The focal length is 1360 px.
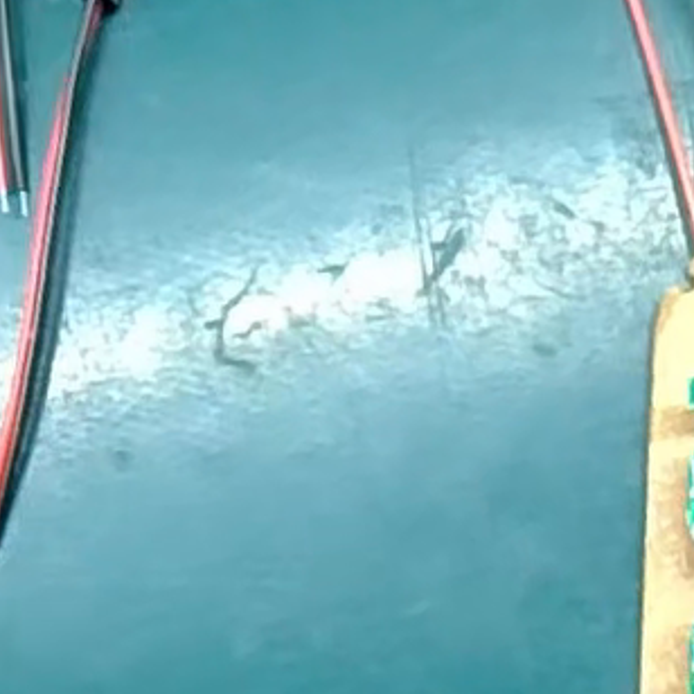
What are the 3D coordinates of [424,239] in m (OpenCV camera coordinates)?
(0.011, -0.016, 0.200)

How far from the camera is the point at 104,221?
0.678 feet

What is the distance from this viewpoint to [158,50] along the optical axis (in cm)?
20.8

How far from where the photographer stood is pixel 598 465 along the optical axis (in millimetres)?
191

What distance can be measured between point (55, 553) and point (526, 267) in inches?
3.15

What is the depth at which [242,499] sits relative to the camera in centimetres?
19.5

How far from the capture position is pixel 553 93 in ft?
0.66

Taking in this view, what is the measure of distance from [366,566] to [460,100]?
0.230 feet

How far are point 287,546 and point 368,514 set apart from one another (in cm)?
1.2

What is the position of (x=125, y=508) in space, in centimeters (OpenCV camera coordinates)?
(-3.2, 2.3, 19.7)

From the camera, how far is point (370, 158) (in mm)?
203

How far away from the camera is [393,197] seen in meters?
0.20

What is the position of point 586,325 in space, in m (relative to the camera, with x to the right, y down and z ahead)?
(0.035, -0.003, 0.196)

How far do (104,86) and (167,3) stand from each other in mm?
16

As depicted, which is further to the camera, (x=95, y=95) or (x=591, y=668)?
(x=95, y=95)

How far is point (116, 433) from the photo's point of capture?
20.0 centimetres

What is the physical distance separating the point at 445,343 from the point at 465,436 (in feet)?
0.04

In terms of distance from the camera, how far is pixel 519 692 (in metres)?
0.19
